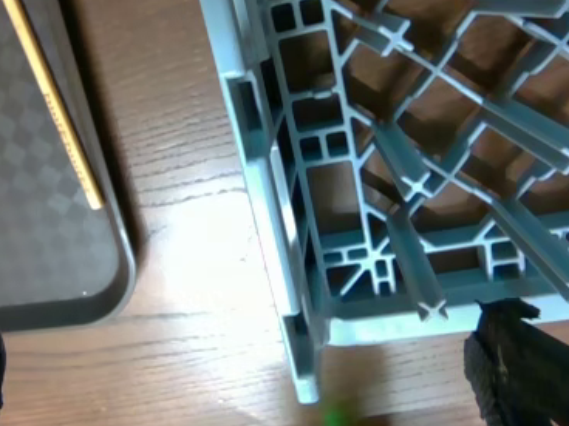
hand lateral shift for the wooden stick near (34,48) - 107 mm to the left
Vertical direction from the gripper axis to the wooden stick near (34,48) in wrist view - up
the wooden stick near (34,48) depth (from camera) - 274 mm
